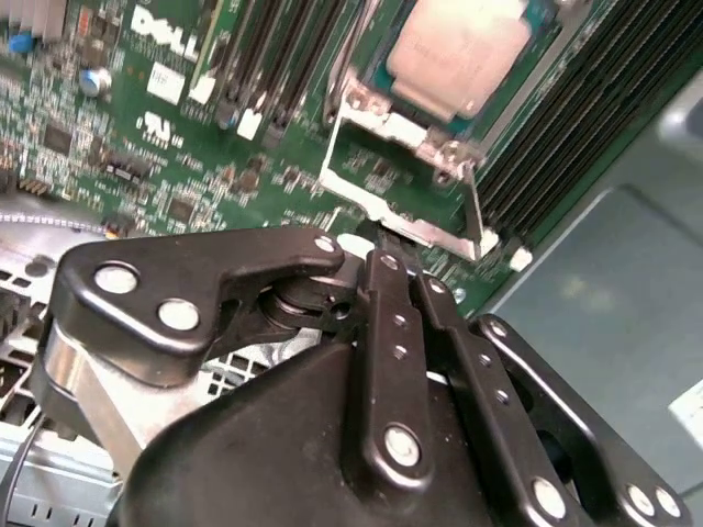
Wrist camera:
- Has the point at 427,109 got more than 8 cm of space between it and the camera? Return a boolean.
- True
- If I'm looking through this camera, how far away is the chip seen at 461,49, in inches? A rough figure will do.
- The camera is 6 in from the chip seen at 461,49.
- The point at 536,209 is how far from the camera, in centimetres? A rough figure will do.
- It's roughly 20 cm from the lens.
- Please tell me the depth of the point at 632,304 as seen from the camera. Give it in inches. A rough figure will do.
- Depth: 6 in.
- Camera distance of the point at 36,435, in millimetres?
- 180 mm, roughly.
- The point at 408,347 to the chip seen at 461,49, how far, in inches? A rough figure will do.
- My estimate is 5 in.
